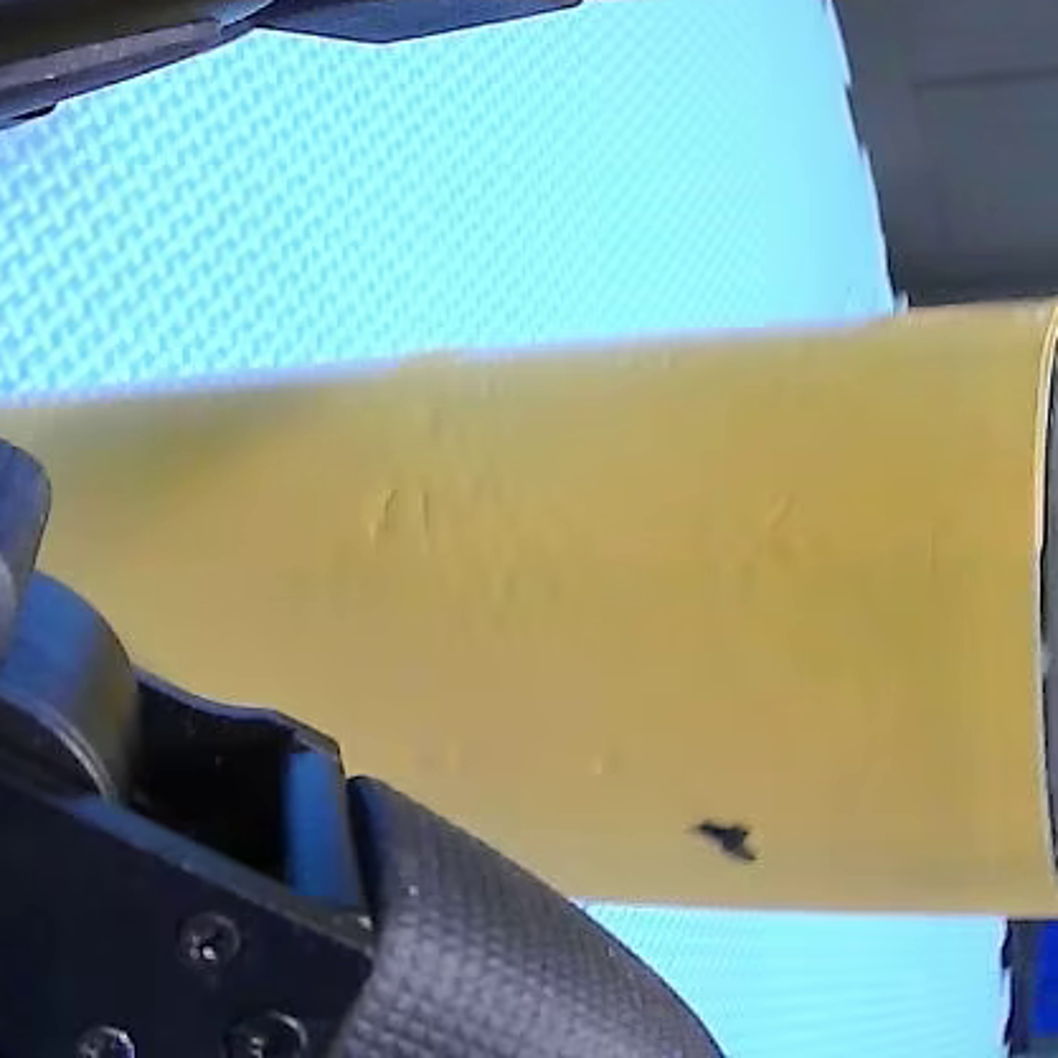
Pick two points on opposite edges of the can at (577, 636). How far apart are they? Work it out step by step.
Actual span ≈ 5.3 cm
Endpoints: (550, 354), (603, 899)
Span in pixels = √((603 - 550)² + (899 - 354)²) = 548 px
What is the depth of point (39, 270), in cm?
22.4
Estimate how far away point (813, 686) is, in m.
0.14
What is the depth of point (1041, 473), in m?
0.14
